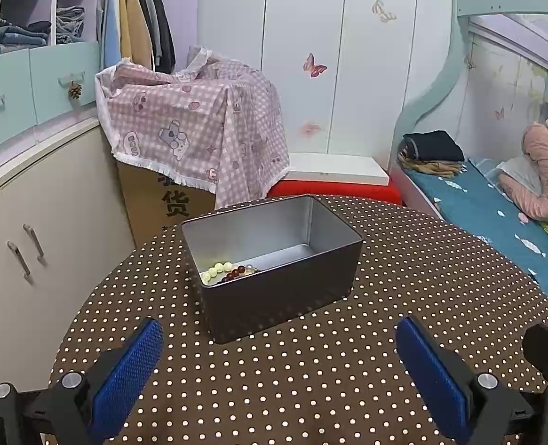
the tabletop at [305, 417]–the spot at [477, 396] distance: 0.15 m
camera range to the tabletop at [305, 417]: 0.17 m
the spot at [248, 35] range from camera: 1.29 m
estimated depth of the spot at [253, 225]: 0.30 m
